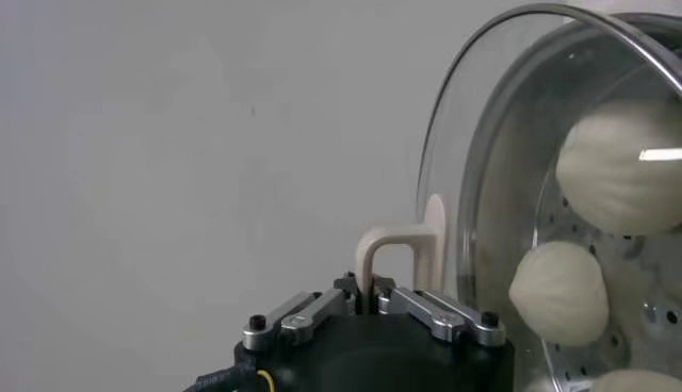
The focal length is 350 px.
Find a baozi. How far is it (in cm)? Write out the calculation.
Position in the image: (557, 293)
Endpoints: (545, 244), (571, 345)
Size in pixels = √((571 - 545)² + (345 - 244)²) = 104 px
Physical size ≈ 7.3 cm
Depth = focal length · physical size / size in pixels = 350 · 7.3 / 104 = 24.6 cm
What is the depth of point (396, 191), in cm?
49.6
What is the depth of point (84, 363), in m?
0.52
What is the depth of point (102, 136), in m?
0.49
